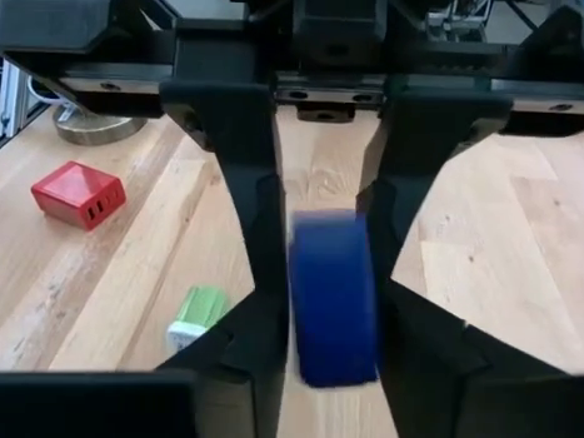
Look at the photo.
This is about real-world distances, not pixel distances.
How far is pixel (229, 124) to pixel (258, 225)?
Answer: 1.1 in
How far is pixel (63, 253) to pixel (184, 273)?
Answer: 3.9 in
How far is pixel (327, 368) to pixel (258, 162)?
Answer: 2.2 in
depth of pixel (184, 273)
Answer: 11.6 in
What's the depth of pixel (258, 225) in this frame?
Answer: 4.4 in
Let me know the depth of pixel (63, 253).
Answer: 12.1 in
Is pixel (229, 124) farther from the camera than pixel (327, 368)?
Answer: Yes
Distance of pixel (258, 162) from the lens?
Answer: 4.3 in
